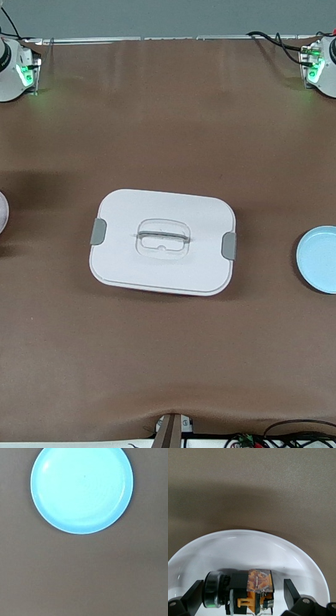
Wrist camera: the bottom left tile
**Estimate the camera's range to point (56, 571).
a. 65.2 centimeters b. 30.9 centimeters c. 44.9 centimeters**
a

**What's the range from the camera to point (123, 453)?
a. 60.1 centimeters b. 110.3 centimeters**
a

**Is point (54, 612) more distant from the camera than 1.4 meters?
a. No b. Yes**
a

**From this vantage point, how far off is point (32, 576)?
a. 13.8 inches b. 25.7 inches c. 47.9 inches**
b

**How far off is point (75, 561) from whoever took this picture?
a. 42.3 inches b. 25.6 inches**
b

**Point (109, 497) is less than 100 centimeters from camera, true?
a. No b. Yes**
b

